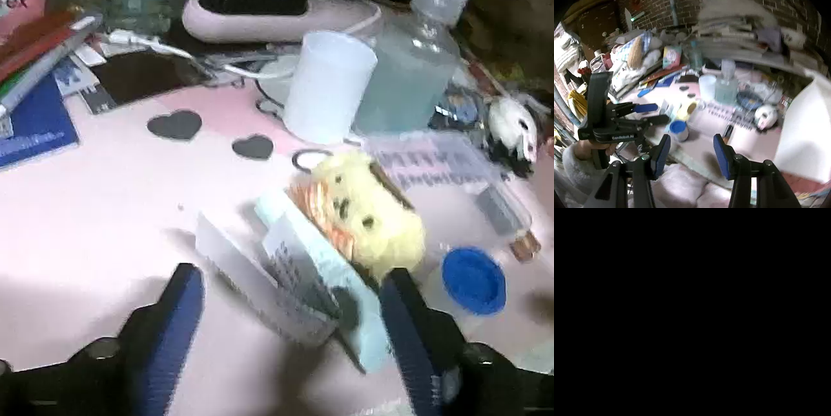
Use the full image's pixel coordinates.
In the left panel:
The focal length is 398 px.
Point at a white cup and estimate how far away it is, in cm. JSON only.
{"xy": [331, 93], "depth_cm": 19.3}
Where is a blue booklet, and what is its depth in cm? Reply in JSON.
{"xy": [23, 126], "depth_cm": 16.9}
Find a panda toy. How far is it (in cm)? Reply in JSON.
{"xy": [513, 133], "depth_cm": 23.7}
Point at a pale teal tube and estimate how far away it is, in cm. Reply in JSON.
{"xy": [361, 313], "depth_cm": 13.5}
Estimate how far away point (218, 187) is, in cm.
17.6
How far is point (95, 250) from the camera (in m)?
0.14
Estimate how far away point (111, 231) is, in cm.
14.5
